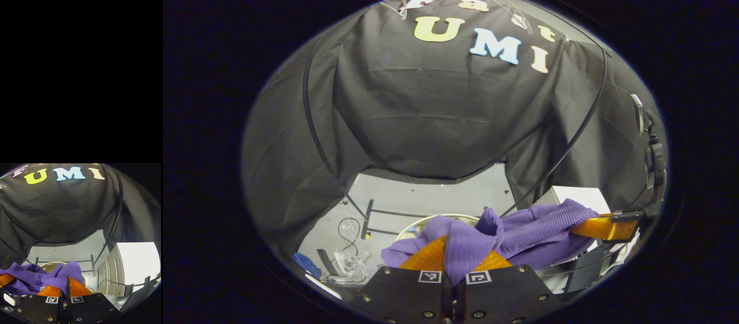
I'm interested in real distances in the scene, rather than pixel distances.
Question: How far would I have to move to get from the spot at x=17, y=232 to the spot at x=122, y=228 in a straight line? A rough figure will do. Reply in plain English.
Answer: My estimate is 64 in.

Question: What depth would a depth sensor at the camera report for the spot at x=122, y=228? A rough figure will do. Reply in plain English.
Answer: Approximately 35 in.

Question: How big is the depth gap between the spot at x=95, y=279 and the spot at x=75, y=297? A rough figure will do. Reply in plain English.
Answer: Around 29 in deeper.

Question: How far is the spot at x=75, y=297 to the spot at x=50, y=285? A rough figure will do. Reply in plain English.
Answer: 2 in or so.

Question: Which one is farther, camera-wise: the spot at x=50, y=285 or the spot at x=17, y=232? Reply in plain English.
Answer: Probably the spot at x=17, y=232.

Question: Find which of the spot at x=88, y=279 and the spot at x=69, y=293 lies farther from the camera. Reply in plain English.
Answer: My answer is the spot at x=88, y=279.

